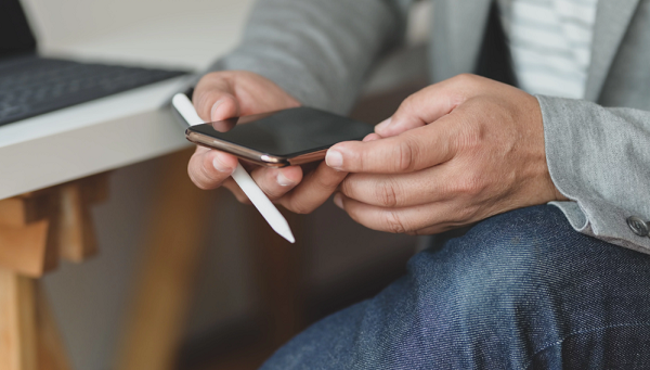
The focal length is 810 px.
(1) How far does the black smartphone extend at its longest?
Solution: 140 mm.
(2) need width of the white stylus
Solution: 11 mm.
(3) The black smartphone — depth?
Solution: 618 mm.
